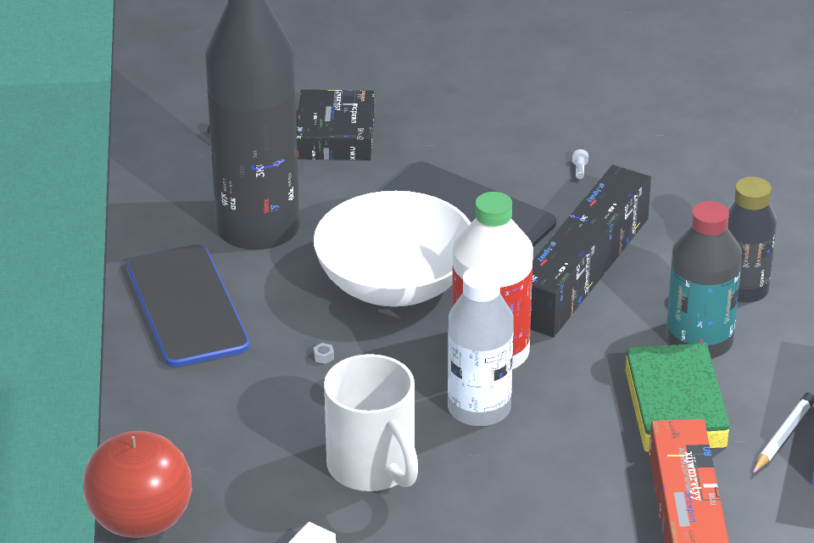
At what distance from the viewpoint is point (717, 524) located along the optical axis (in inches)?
76.38

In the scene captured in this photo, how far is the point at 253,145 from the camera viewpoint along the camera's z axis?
86.77 inches

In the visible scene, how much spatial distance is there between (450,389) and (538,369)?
9.8 cm

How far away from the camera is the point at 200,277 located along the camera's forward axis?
2.230 m

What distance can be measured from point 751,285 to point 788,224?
0.124m

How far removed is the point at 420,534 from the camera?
198.6 centimetres

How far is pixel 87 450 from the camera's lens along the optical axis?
3301mm

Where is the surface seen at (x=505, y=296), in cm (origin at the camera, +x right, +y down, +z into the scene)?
(8.1, 2.1, 208.9)

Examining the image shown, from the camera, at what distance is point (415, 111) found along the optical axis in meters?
2.445

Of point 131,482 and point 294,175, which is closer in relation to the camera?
point 131,482

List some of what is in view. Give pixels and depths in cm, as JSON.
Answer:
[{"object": "bottle", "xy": [753, 236], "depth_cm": 216.8}, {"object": "bowl", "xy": [390, 246], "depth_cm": 226.6}]

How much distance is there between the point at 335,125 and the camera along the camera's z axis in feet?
7.811

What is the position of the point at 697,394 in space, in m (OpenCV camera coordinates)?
(0.237, 0.101, 2.077)

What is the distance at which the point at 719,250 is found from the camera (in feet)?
6.871

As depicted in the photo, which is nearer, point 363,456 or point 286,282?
point 363,456

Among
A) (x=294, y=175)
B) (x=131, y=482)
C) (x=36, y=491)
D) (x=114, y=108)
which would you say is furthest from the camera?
(x=36, y=491)

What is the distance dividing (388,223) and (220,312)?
18.2cm

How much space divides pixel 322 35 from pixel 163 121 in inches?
8.36
